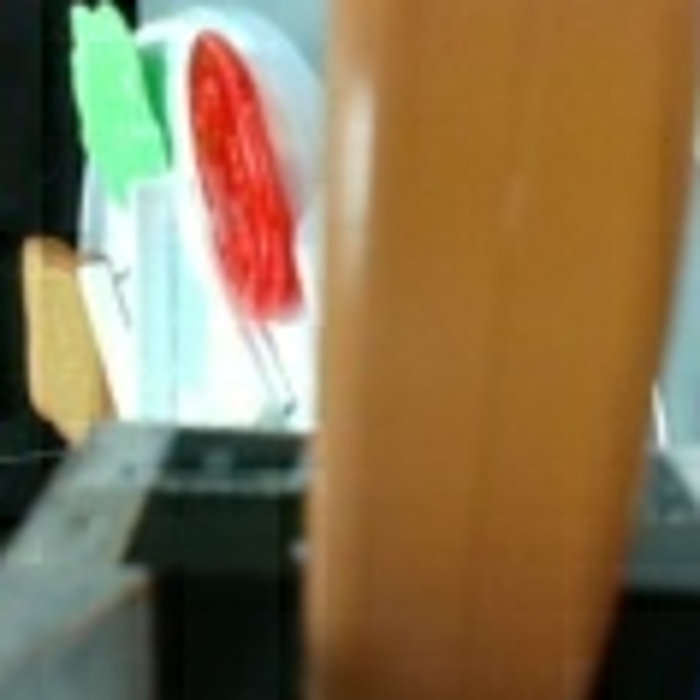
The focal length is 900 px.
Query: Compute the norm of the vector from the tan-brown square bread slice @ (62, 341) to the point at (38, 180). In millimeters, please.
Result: 333 mm
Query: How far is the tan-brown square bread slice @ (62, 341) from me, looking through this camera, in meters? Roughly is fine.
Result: 0.38 m
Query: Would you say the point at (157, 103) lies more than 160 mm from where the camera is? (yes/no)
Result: yes
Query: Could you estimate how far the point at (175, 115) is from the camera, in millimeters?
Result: 285 mm
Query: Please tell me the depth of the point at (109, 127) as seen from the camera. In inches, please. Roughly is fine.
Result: 12 in
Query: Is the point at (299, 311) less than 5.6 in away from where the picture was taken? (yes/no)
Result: no
